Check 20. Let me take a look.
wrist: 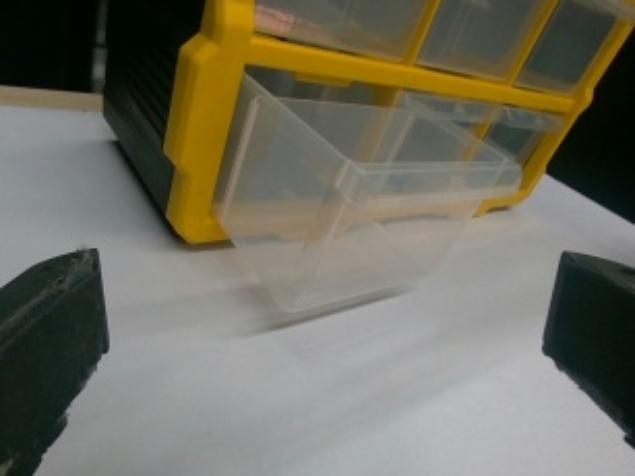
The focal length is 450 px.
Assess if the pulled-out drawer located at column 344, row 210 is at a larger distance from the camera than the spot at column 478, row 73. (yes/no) no
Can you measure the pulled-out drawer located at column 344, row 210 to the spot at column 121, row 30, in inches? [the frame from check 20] Around 8.1 inches.
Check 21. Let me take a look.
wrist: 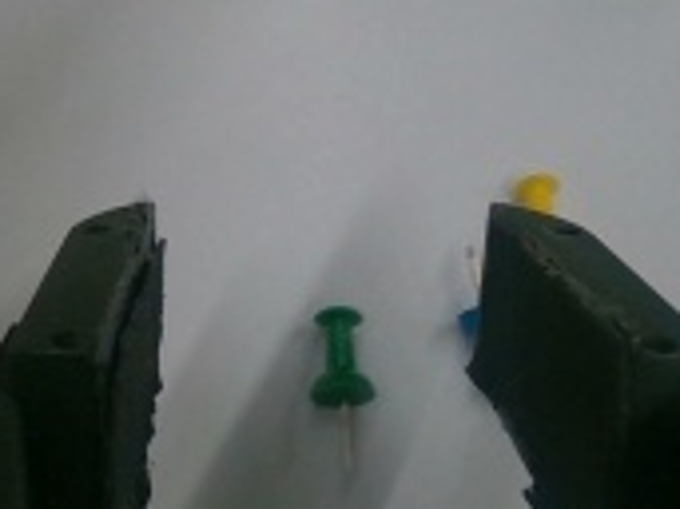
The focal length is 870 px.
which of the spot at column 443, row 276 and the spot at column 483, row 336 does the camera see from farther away The spot at column 443, row 276 is the farther one.
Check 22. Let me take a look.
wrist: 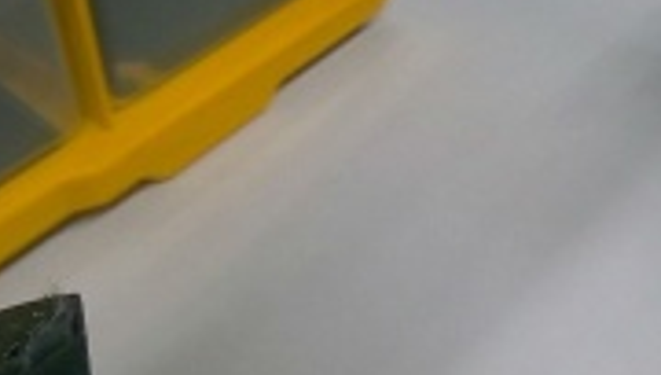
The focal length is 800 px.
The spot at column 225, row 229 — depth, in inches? Roughly 10.3 inches from the viewpoint.
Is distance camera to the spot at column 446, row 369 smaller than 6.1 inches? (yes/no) no
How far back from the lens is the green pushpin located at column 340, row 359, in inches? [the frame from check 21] It's roughly 5.0 inches from the lens.
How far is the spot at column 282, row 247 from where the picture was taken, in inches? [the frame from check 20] Close to 8.2 inches.
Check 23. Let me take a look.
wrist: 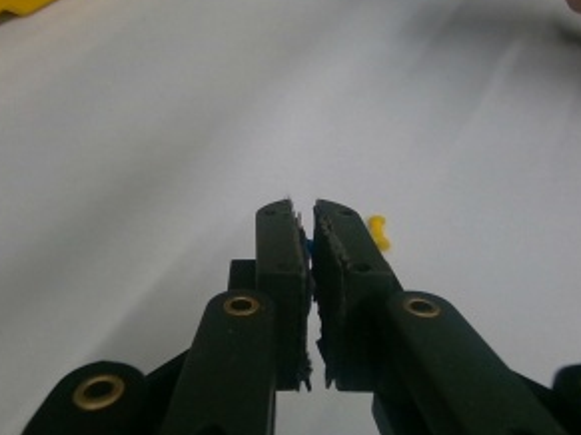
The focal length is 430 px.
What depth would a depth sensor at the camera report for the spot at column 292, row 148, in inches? I'd estimate 7.7 inches.
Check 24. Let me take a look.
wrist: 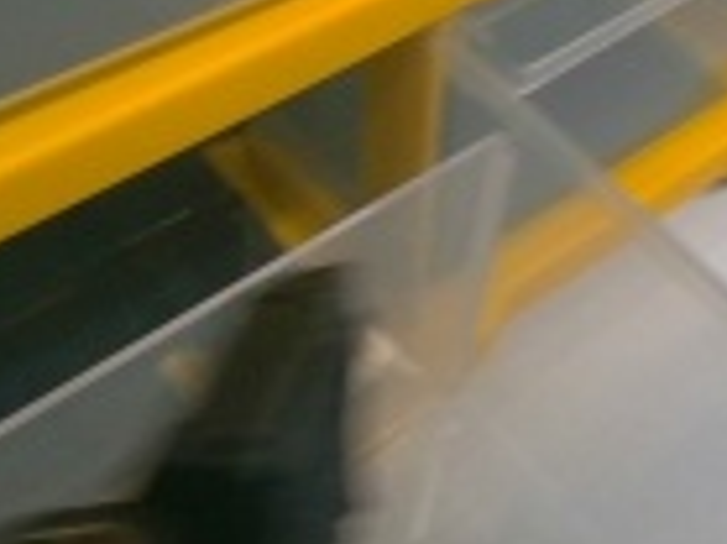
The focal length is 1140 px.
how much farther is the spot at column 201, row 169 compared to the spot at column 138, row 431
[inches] Looks like 4.6 inches.
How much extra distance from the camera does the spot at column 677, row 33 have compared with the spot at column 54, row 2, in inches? The spot at column 677, row 33 is 4.2 inches farther back.
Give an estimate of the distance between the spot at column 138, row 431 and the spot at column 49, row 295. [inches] 4.5 inches
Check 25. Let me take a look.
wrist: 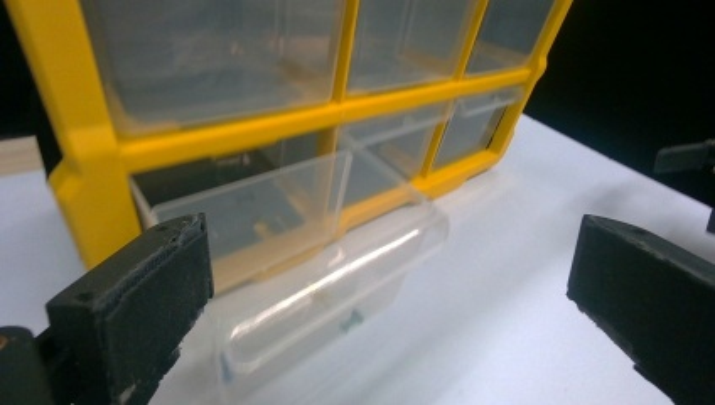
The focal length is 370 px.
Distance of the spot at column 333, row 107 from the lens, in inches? It's 8.6 inches away.
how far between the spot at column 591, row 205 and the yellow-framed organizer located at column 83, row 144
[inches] About 18.4 inches apart.
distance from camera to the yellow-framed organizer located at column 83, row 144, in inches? Roughly 5.3 inches.
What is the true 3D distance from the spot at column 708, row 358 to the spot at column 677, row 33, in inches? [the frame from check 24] About 4.2 inches apart.
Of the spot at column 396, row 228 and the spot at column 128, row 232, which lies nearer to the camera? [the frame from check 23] The closer one is the spot at column 128, row 232.
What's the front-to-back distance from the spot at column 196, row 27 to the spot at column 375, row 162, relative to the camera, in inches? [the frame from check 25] The spot at column 375, row 162 sits 2.4 inches further back.
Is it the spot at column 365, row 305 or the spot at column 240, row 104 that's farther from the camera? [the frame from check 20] The spot at column 365, row 305 is deeper.
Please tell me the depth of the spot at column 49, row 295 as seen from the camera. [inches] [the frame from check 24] About 9.8 inches.
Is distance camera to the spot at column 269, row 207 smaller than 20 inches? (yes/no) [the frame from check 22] yes
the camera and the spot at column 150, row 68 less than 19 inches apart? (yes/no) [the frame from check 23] yes
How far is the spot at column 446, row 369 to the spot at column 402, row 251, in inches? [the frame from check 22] Roughly 1.8 inches in a straight line.
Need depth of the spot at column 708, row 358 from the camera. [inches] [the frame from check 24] I'd say 5.8 inches.
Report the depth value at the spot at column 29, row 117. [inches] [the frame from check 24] 5.3 inches or so.
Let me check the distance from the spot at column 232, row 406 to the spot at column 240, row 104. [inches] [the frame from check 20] About 5.3 inches apart.
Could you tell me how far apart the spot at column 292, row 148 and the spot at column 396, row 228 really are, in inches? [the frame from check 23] Roughly 2.3 inches.
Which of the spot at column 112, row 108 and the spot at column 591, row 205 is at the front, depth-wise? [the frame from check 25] The spot at column 112, row 108, I think.
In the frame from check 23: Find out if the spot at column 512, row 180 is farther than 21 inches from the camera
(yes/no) no
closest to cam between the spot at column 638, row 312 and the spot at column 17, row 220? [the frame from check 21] Closer: the spot at column 638, row 312
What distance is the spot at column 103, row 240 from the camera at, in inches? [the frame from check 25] Roughly 6.3 inches from the viewpoint.
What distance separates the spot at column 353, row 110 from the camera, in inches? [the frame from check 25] Maybe 9.0 inches.
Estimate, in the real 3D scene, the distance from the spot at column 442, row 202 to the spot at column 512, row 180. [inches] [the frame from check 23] approx 1.8 inches
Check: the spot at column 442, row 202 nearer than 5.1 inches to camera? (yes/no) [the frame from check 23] no
